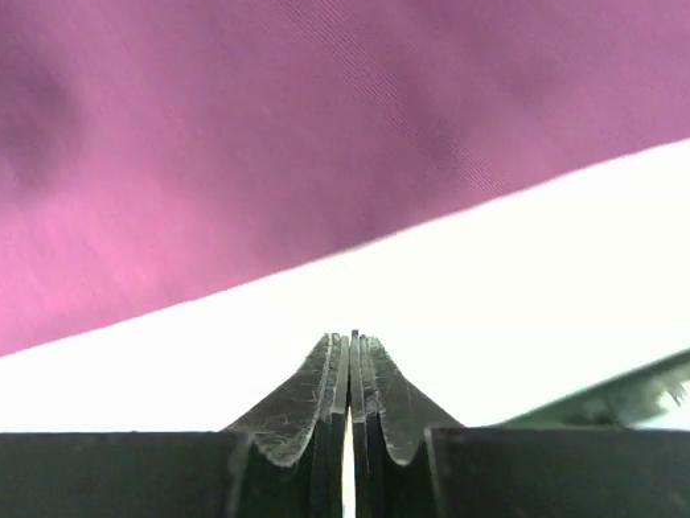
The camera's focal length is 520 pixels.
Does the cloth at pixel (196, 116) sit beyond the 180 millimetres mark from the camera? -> nope
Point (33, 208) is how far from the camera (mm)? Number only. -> 126
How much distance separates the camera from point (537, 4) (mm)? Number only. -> 113
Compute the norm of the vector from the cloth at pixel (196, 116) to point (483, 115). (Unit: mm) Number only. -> 70
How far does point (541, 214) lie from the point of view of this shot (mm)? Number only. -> 168
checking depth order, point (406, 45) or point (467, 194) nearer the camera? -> point (406, 45)
